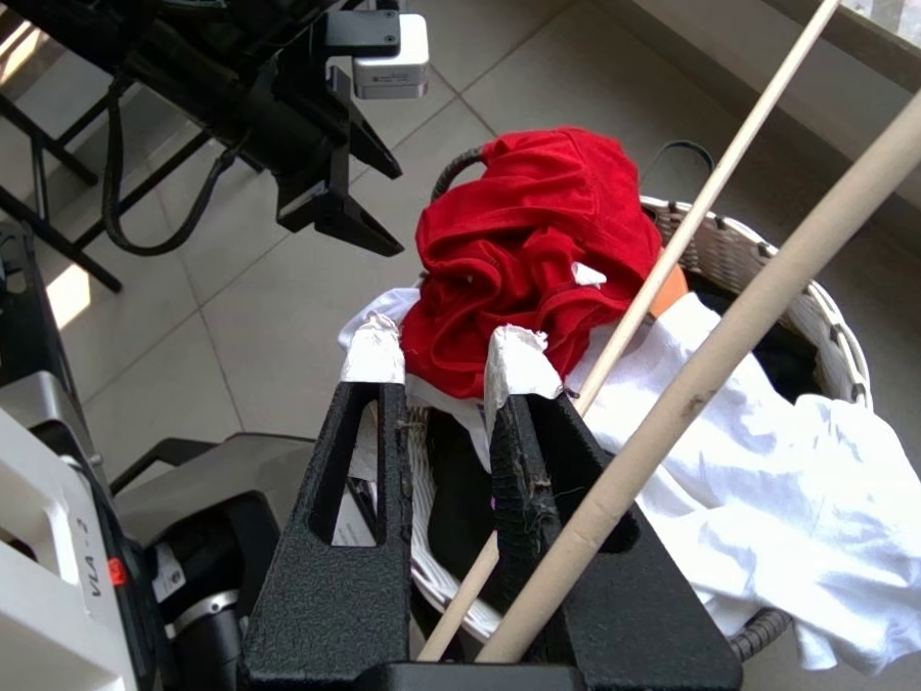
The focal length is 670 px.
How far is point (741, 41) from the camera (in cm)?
73.4
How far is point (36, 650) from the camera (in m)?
0.397
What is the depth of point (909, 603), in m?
0.362
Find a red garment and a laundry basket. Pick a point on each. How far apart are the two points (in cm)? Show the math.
Red garment: pixel (528, 245), depth ≈ 45.5 cm
Laundry basket: pixel (837, 327), depth ≈ 41.4 cm
Gap across the image ≈ 19.4 cm
Depth gap = 45.5 − 41.4 = 4.1 cm
Distance = √(gap across the image² + depth gap²) = √(19.4² + 4.1²) = 19.8 cm
